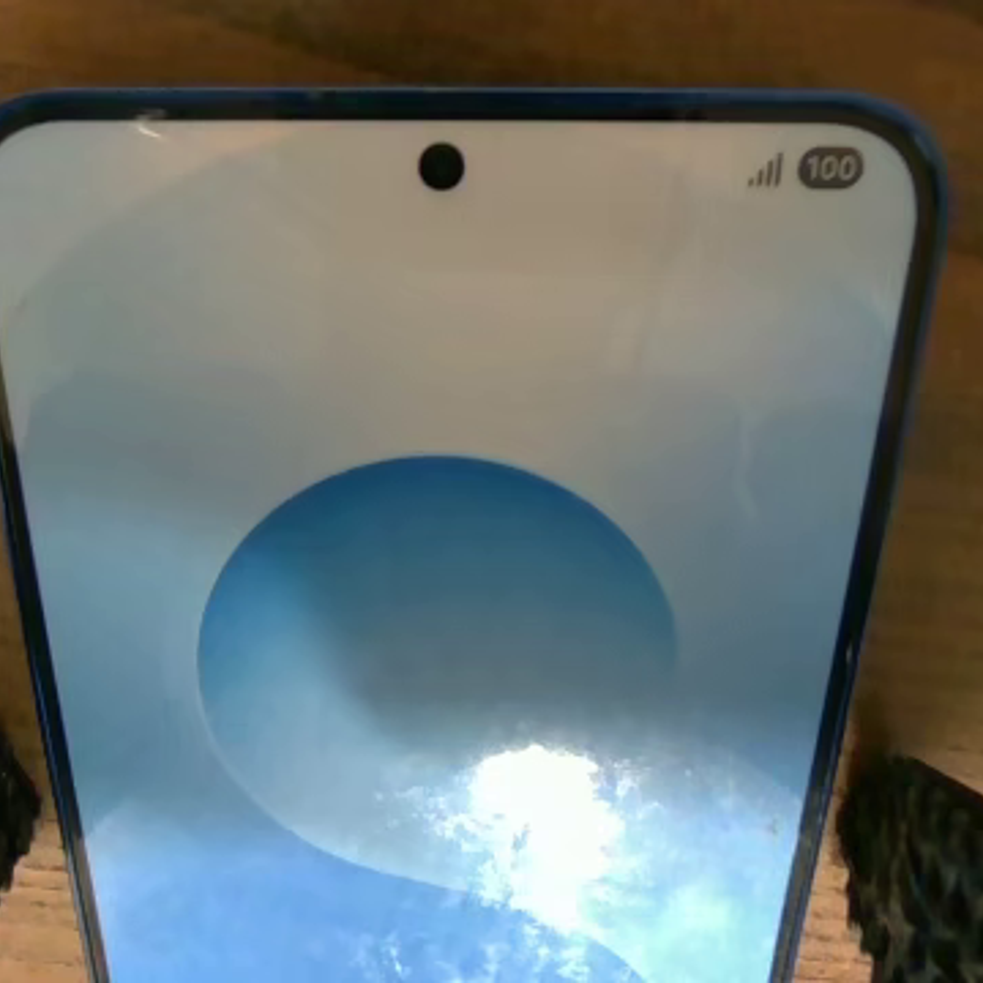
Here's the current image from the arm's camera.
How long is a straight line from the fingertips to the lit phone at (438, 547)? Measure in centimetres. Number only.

3.5

